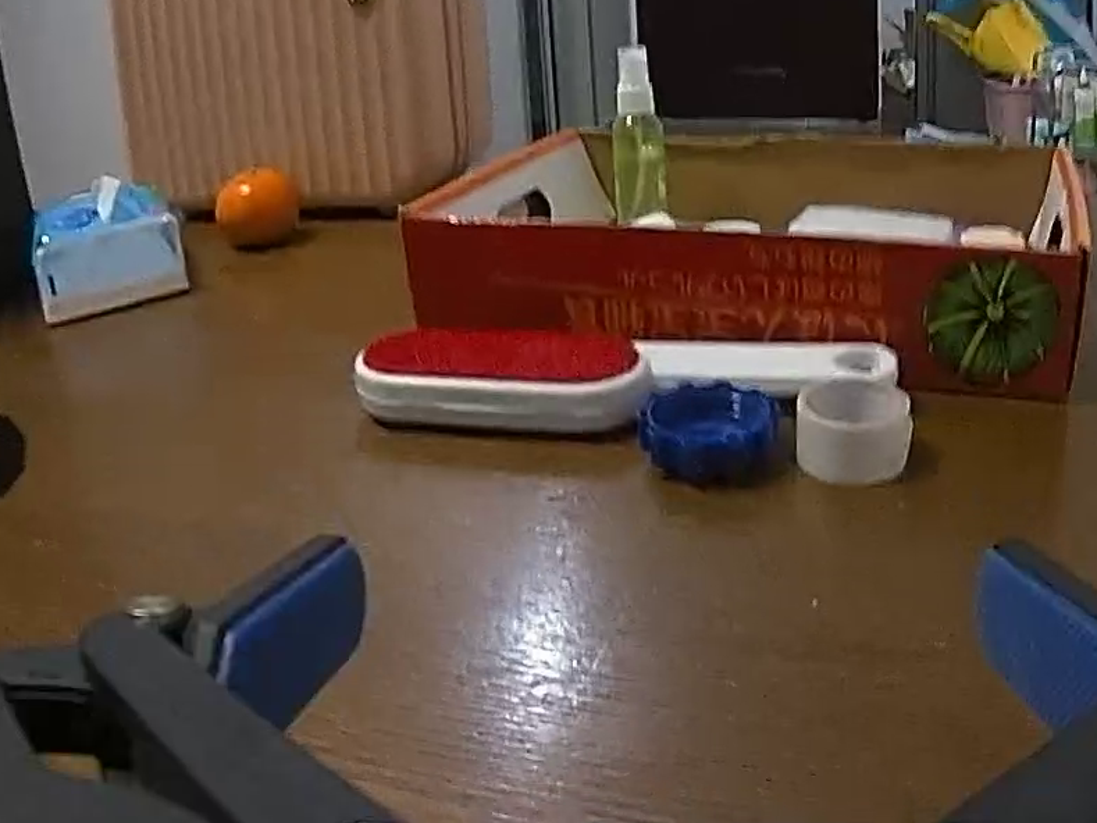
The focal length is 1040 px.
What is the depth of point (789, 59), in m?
4.980
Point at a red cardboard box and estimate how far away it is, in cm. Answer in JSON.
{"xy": [520, 241], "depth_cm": 48.8}
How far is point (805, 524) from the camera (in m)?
0.360
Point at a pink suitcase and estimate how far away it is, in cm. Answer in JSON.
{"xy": [312, 34], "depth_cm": 73.4}
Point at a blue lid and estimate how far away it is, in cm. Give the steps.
Position in the image: (698, 430)
Opposite edges: (640, 433), (777, 433)
Apparent size = 777 − 640 = 137 px
True size ≈ 5.3 cm
Distance = focal length × true size ÷ apparent size = 1040 × 5.3 ÷ 137 = 40.2 cm
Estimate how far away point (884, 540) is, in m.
0.348
